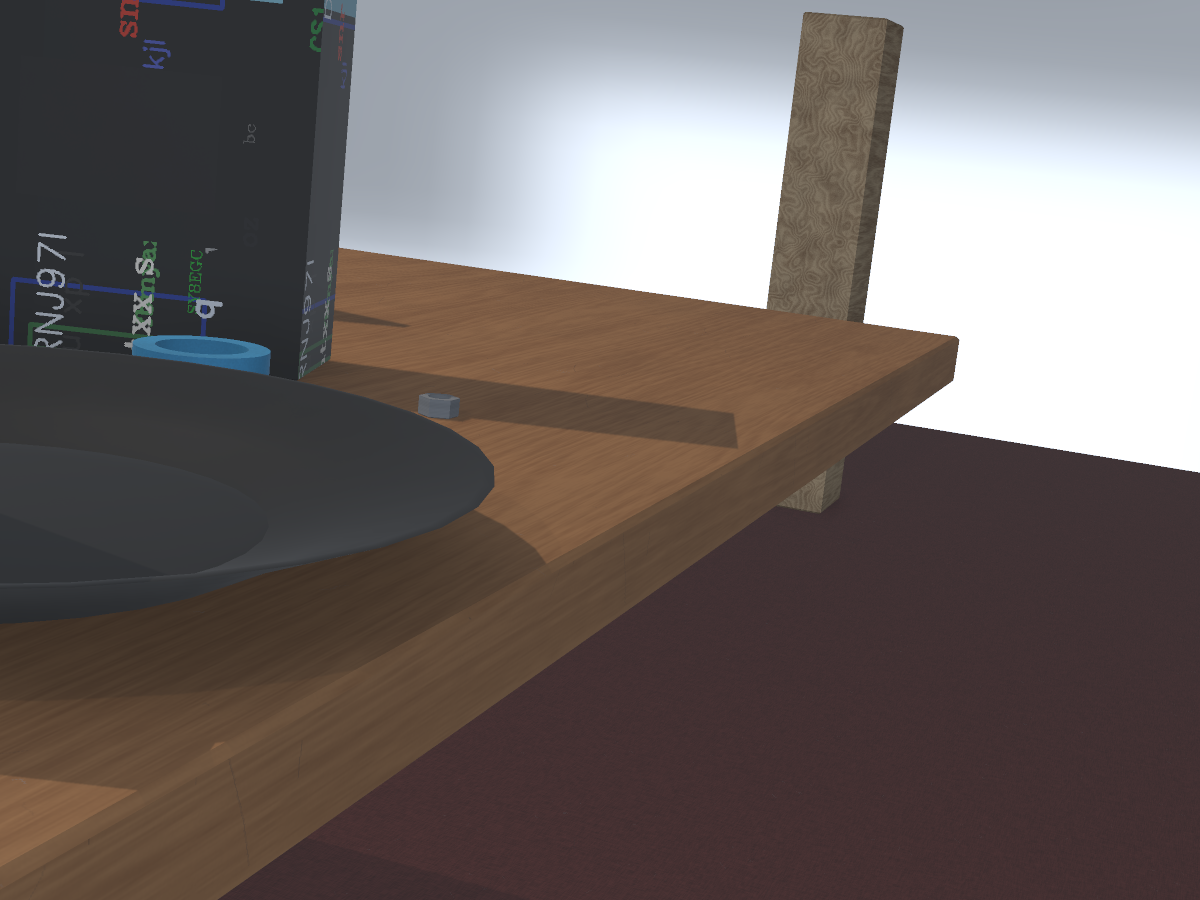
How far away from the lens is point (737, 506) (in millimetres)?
588

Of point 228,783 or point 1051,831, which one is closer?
point 228,783

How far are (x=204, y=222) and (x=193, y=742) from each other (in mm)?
379

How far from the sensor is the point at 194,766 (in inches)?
10.97

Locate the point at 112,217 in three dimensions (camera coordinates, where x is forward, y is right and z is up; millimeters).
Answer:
(632, -185, 88)

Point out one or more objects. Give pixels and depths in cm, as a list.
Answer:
- nut [438, 405]: 59.7 cm

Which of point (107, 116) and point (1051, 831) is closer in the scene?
point (107, 116)

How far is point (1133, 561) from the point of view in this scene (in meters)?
3.481

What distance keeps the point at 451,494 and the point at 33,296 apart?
312 mm

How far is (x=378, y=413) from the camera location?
1.574 ft

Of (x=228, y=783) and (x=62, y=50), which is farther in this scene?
(x=62, y=50)

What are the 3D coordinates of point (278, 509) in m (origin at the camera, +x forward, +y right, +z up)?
(0.428, -0.083, -0.015)

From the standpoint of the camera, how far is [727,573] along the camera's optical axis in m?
3.047

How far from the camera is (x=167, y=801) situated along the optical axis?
0.270 m

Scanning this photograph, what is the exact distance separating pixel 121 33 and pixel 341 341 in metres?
0.182

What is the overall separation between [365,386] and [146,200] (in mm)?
108

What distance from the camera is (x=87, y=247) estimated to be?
635 millimetres

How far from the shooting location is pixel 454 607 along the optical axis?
0.378 metres
